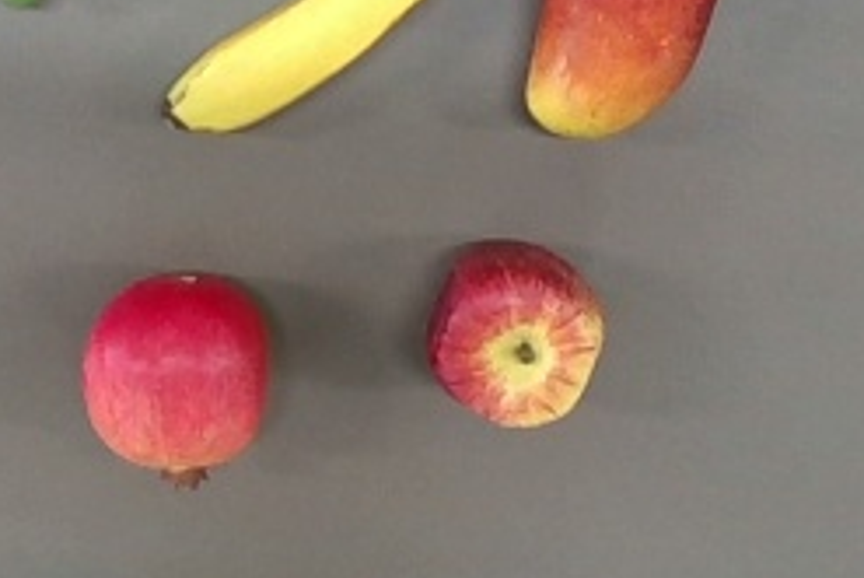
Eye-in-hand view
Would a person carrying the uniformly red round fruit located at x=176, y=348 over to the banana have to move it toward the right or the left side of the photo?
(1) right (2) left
1
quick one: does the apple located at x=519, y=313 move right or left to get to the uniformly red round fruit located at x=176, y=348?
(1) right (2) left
2
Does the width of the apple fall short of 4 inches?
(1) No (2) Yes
2
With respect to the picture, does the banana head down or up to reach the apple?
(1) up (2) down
2
